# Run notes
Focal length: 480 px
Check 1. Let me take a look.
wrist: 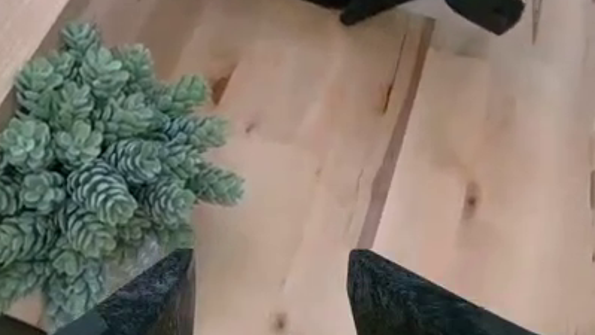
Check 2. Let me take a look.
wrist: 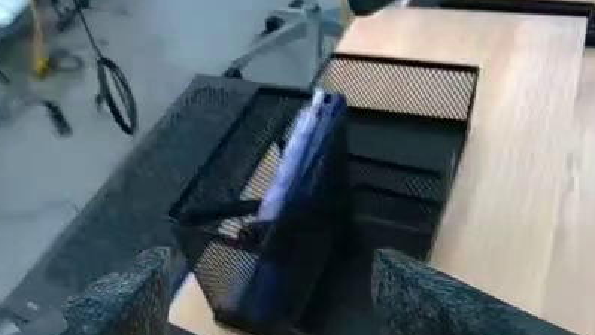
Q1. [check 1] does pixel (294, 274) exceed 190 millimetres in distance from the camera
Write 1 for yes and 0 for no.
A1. 1

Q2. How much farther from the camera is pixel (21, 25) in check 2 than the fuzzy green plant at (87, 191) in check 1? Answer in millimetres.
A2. 2209 millimetres

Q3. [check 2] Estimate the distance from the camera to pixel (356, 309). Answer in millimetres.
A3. around 274 millimetres

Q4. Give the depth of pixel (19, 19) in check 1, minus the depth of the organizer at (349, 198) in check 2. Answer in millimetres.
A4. -108 millimetres

